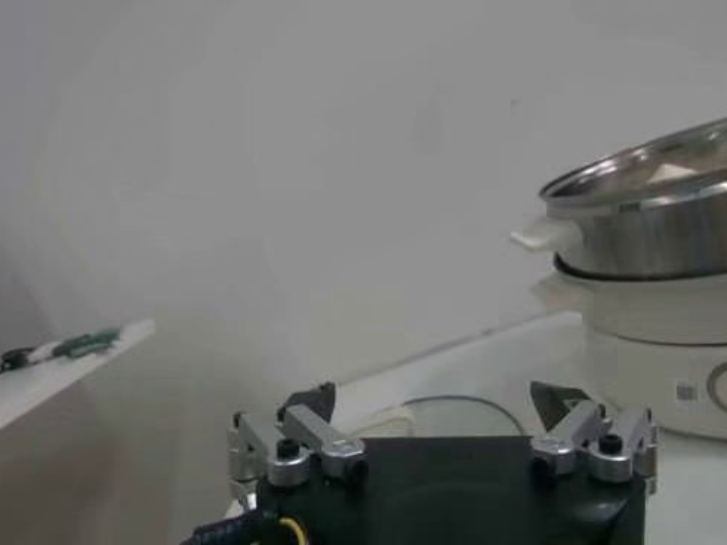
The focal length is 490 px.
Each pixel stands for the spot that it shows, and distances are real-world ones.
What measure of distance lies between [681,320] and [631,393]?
0.10 m

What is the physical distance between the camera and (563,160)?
0.69 meters

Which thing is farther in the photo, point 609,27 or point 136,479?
point 136,479

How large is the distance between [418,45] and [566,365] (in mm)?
471

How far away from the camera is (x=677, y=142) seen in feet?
1.70

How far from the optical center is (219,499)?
2.797ft

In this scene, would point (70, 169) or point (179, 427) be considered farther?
point (179, 427)

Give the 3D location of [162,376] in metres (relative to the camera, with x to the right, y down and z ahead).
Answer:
(-0.321, 0.168, 0.811)

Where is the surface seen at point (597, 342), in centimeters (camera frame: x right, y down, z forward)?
(21.9, 6.6, 43.4)

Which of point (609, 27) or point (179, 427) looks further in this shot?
point (179, 427)

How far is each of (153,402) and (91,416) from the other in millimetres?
108

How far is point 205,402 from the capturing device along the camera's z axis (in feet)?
2.67

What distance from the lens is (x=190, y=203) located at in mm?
746

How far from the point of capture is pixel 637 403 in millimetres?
401

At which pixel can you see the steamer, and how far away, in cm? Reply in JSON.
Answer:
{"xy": [715, 208], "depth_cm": 29.8}

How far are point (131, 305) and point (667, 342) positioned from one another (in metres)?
0.73

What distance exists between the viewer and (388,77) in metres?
0.69

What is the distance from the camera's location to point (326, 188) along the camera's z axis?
2.379ft
